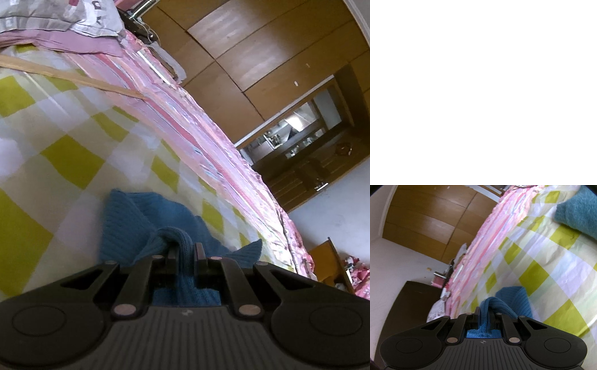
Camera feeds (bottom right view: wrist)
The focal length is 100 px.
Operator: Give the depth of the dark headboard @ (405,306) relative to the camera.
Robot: 1.01 metres
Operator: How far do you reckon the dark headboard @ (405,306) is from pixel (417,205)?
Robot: 1.91 metres
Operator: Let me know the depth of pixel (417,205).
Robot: 1.37 metres
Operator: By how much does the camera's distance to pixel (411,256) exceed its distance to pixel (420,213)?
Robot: 0.30 metres
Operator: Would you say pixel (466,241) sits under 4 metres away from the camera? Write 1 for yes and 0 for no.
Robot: 1
